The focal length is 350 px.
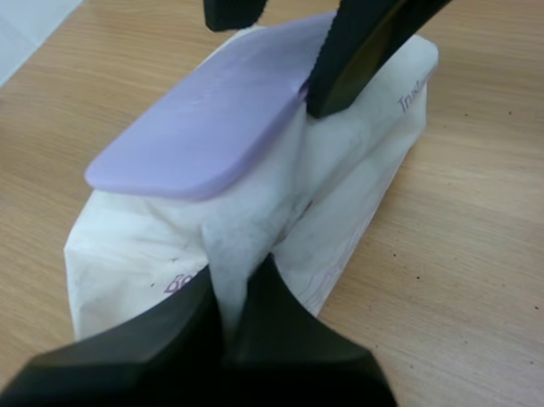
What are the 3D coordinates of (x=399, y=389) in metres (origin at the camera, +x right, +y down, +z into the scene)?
(0.057, 0.084, 0.153)

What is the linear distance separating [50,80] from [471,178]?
13.47 inches

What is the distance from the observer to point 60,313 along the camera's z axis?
0.665 ft

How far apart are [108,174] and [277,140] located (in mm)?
60

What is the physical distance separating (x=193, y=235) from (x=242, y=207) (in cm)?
2.1

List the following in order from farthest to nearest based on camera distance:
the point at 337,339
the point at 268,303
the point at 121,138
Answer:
the point at 121,138 → the point at 268,303 → the point at 337,339

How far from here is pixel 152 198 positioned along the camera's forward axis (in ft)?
0.363

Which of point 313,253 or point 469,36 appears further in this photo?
point 469,36

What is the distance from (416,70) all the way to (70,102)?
0.269m

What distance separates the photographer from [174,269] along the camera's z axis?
0.131 meters

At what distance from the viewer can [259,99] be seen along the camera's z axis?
0.115 m

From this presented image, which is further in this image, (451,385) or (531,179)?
(531,179)

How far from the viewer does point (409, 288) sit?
0.561 feet

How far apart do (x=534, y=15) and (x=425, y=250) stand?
0.637ft

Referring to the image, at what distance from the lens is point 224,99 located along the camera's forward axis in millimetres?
123

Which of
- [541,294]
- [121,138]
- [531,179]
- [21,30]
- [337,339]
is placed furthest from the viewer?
[21,30]

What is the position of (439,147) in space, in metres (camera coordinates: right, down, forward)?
(0.100, -0.034, 0.202)

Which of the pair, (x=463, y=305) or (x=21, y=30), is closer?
(x=463, y=305)

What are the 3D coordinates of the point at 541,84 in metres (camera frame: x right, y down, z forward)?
(0.168, -0.074, 0.208)

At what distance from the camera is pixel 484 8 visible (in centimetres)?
24.5

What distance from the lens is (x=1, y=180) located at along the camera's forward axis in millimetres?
263

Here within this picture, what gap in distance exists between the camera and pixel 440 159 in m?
0.199

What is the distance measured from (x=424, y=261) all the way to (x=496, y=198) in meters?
0.054
